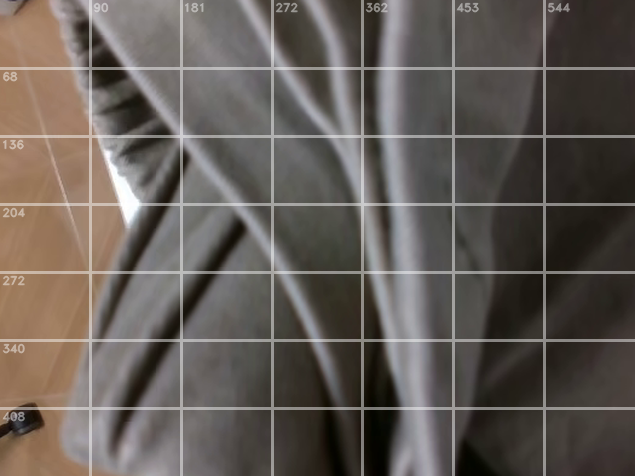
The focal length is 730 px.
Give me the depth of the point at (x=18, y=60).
roughly 103.1 cm
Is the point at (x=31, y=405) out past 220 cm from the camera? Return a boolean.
false
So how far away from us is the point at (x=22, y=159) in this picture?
roughly 106.6 cm
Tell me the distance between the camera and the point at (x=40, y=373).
roughly 114.8 cm
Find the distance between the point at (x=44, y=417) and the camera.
roughly 115.6 cm
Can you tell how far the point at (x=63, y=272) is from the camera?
roughly 107.9 cm
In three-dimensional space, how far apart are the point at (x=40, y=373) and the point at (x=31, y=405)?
roughly 5.5 cm
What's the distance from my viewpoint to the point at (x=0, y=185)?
roughly 109.1 cm
